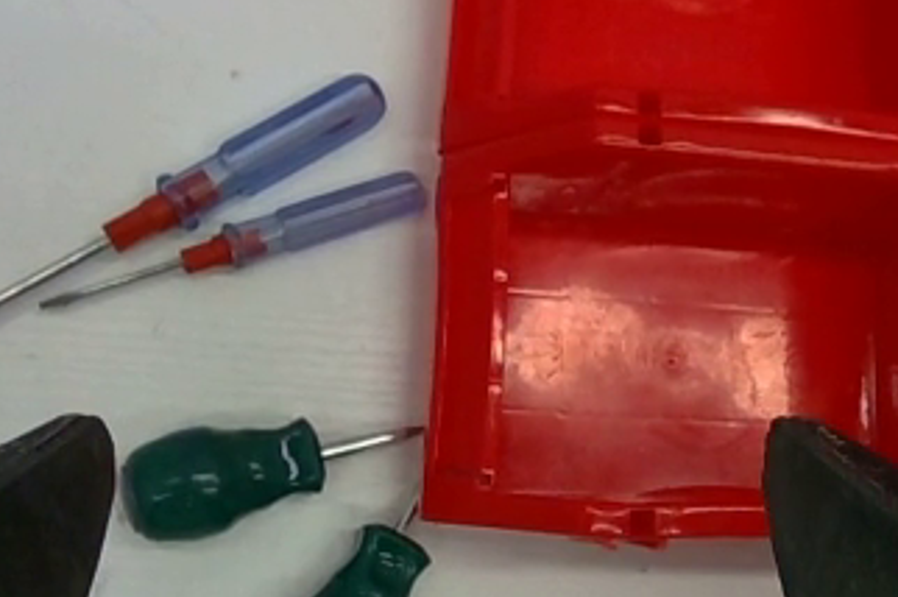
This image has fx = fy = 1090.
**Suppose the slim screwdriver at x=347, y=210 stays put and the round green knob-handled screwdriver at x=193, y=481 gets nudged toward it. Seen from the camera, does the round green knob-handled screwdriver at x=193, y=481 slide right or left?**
right

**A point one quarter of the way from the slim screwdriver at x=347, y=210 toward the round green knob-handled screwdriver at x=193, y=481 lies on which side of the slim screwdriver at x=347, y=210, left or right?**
left

